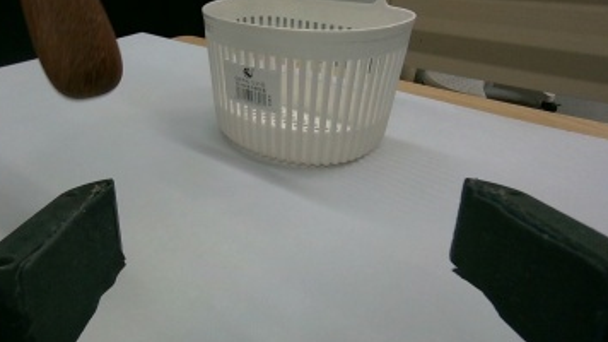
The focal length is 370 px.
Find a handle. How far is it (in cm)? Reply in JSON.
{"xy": [67, 21], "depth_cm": 14.1}
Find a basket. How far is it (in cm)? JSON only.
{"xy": [308, 52], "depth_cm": 23.1}
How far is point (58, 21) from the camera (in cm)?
14.1
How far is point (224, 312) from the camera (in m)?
0.179
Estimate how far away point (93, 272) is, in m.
0.078
